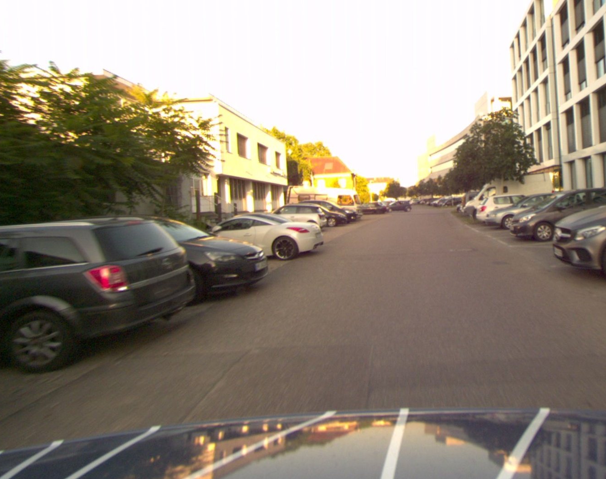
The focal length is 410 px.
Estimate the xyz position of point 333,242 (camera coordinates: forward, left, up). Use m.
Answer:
(17.08, -1.42, -0.09)

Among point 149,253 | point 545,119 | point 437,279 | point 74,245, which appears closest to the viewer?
point 74,245

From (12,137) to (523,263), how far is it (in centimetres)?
1085

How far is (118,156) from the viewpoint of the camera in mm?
10107

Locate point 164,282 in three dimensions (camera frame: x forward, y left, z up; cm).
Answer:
(555, 152, -48)

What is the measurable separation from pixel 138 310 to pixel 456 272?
6.23 m

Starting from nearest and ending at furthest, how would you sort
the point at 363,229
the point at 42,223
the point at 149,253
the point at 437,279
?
the point at 149,253 < the point at 437,279 < the point at 42,223 < the point at 363,229

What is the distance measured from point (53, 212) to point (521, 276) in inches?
353

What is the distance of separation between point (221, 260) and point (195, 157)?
308 inches

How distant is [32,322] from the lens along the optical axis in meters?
4.80

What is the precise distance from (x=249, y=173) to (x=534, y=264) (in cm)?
2867

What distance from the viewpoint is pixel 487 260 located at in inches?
388

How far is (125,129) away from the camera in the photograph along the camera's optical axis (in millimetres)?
9874

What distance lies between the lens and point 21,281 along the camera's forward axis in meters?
4.97

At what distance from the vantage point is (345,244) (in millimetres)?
16041

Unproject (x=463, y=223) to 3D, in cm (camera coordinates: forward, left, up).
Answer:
(2274, -943, 86)

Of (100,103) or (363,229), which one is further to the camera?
(363,229)

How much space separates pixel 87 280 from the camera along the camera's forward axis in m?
4.79

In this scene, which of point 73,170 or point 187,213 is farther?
point 187,213

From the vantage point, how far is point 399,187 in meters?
66.2

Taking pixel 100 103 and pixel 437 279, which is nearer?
pixel 437 279

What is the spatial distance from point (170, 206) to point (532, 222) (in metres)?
11.4

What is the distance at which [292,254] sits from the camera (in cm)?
1178
